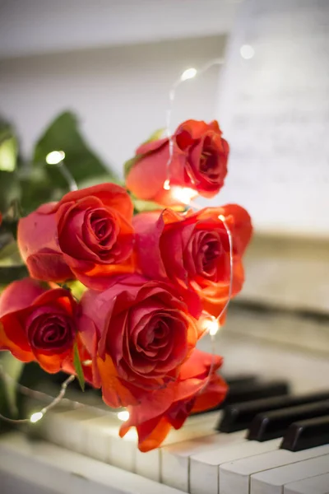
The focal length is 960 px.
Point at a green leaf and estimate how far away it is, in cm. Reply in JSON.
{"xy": [72, 151], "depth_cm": 69.5}
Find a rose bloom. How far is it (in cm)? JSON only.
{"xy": [136, 336], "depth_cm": 48.5}
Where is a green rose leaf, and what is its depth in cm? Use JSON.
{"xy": [78, 367], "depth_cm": 51.7}
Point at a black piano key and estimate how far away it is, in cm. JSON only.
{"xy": [256, 391], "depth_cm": 63.2}
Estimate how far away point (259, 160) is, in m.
0.68
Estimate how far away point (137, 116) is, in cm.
80.6
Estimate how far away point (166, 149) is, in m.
0.54
